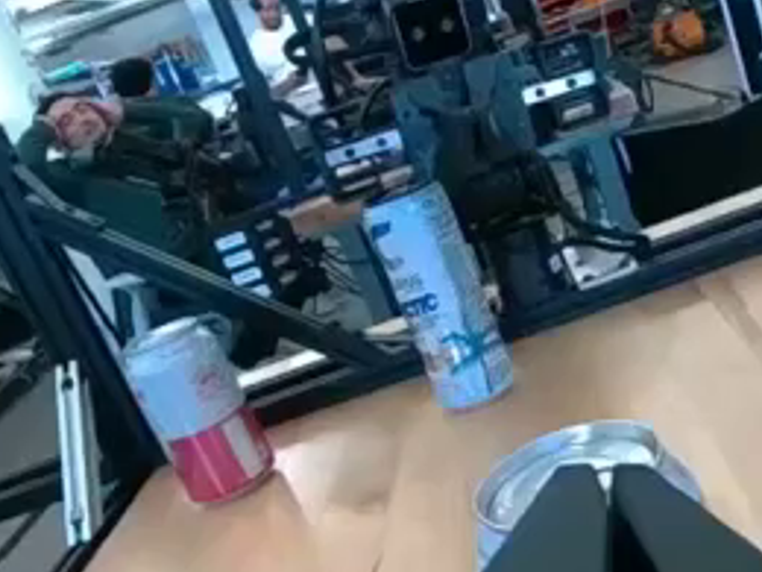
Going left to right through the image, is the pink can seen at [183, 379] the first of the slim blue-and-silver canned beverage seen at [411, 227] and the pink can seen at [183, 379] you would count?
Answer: yes
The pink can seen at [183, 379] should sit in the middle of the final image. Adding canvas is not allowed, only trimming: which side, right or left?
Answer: right
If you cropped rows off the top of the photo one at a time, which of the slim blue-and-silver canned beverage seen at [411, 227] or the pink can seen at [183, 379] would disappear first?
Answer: the slim blue-and-silver canned beverage
